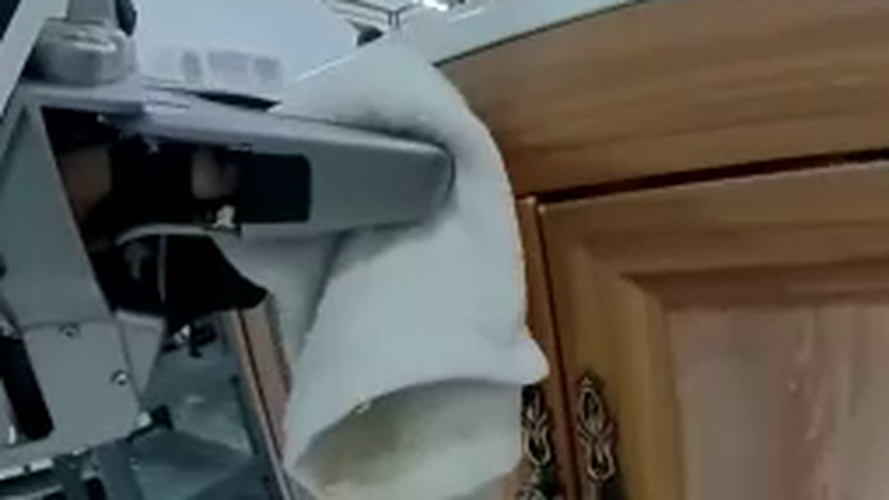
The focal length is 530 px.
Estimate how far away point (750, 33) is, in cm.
17.3
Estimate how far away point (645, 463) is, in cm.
24.0
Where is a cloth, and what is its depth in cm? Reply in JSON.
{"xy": [411, 347], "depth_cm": 15.6}
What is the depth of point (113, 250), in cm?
13.2
